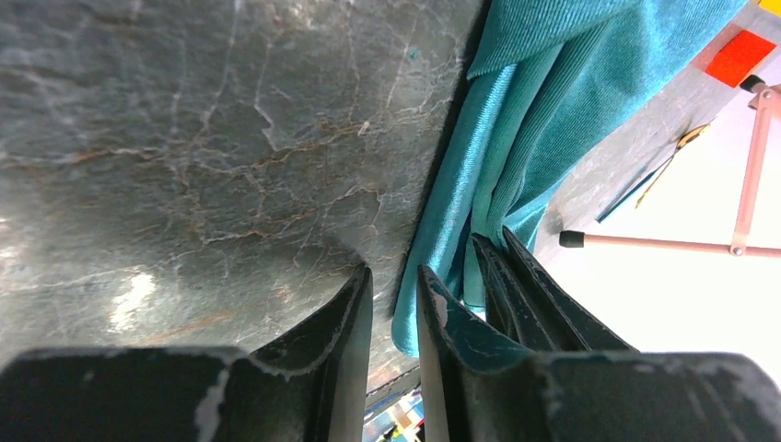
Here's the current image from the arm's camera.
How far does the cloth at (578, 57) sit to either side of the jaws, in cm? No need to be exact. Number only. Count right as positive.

5

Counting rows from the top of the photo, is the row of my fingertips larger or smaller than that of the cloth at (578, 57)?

larger

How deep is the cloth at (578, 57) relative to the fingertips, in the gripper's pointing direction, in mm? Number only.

21

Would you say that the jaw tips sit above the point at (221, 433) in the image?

yes

